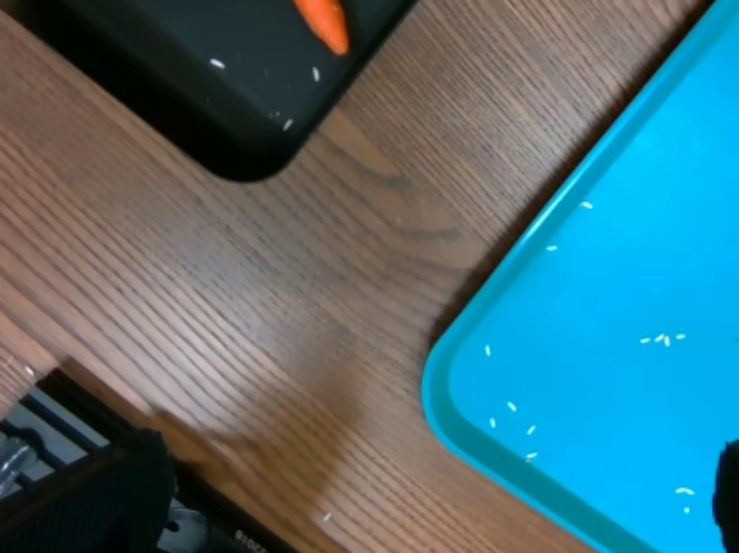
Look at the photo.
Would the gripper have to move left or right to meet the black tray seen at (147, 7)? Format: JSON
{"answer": "left"}
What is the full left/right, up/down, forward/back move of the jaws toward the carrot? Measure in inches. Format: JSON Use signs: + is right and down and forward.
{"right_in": -2.0, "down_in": -2.1, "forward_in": 7.8}
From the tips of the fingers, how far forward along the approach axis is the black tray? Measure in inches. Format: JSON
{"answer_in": 8.3}
